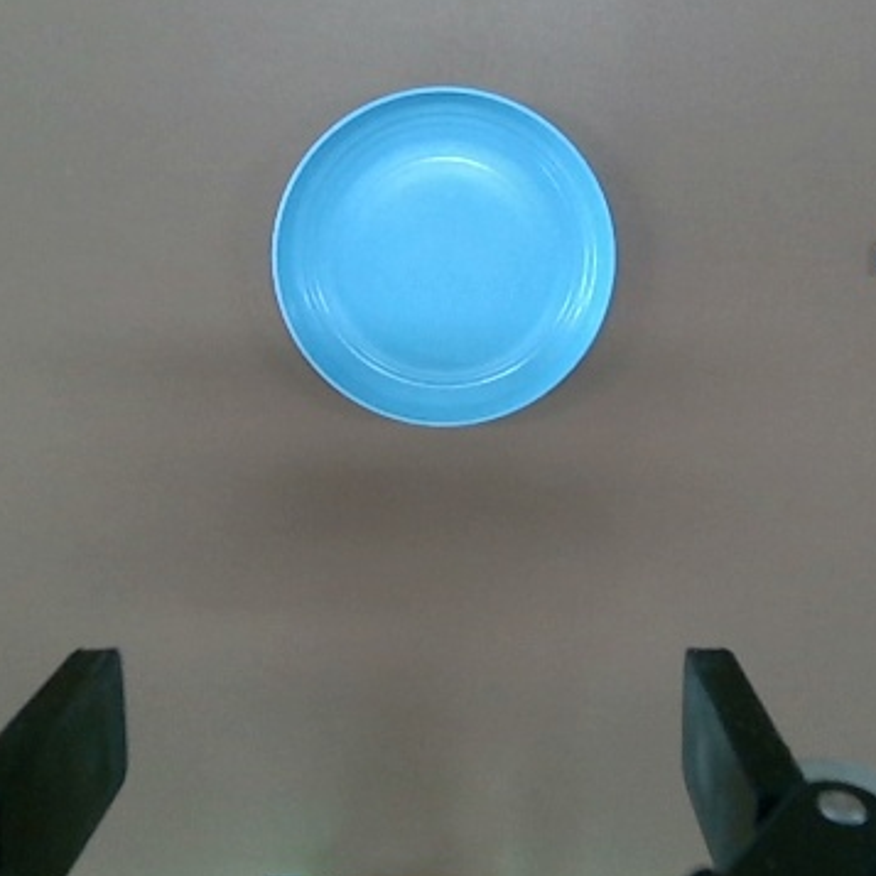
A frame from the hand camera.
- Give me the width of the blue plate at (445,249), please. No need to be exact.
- The width of the blue plate at (445,249) is 19 centimetres.
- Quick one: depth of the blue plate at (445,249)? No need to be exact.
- The blue plate at (445,249) is at a depth of 56 centimetres.
